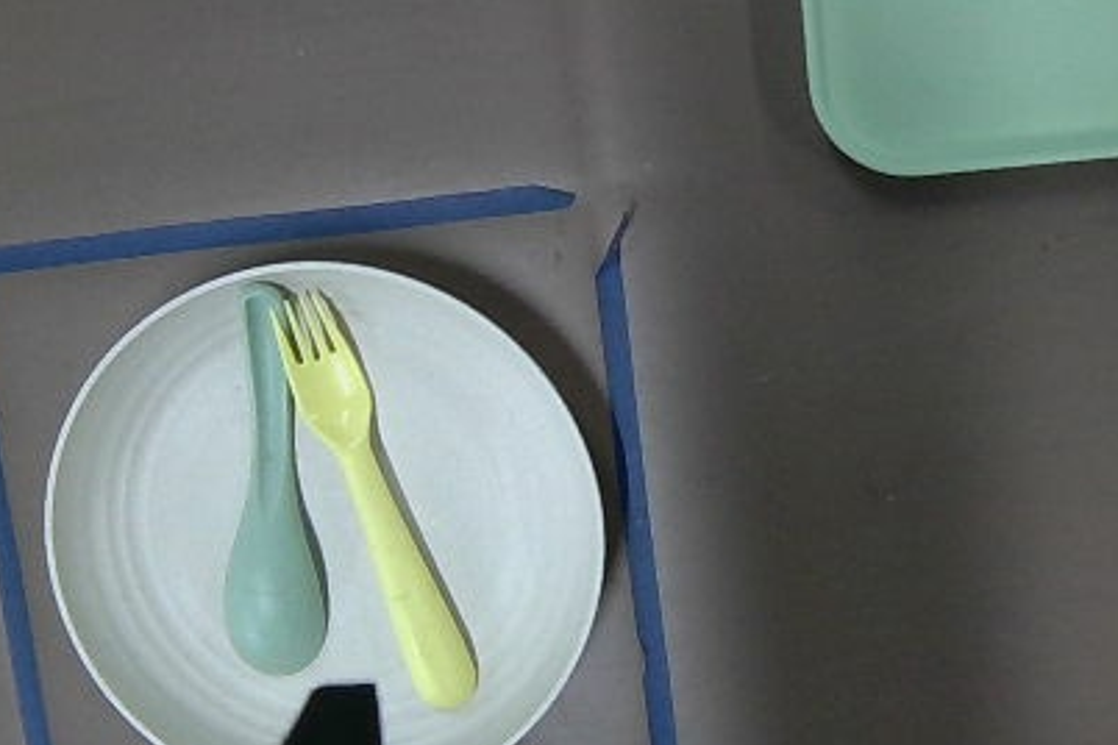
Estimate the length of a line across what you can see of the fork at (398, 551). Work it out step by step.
Real size ≈ 16.1 cm
Edge pixels: (292, 298), (462, 703)
Apparent size = √((462 - 292)² + (703 - 298)²) = 439 px
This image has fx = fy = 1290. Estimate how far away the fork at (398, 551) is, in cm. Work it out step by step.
Depth = focal length × real size / apparent size = 1290 × 16.1 / 439 = 47.3 cm
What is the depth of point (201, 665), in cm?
48.5
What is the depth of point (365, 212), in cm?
46.3
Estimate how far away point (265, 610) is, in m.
0.478
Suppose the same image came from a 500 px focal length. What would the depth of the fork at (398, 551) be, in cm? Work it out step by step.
Depth = focal length × real size / apparent size = 500 × 16.1 / 439 = 18.3 cm
